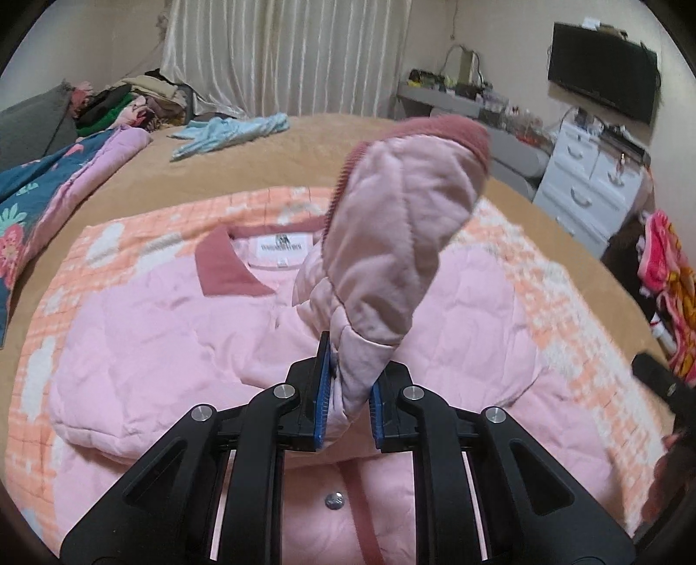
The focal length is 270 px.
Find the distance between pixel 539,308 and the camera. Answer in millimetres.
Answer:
335
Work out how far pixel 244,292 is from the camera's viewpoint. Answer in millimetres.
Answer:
283
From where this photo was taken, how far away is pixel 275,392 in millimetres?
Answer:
77
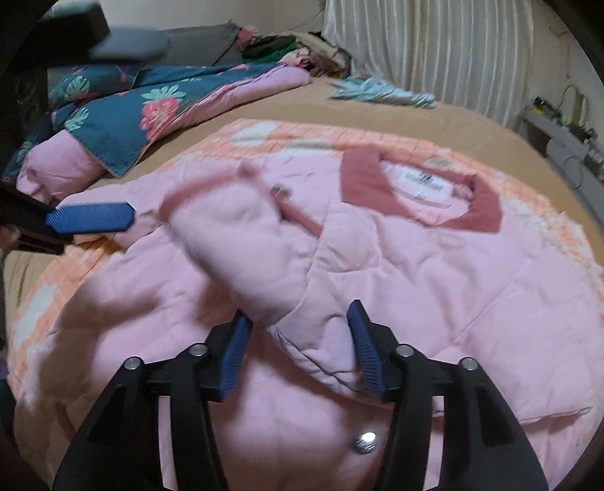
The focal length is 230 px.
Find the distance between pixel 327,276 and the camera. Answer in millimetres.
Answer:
125
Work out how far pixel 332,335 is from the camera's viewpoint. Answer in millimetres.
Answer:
104
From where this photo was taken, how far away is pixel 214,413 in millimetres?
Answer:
106
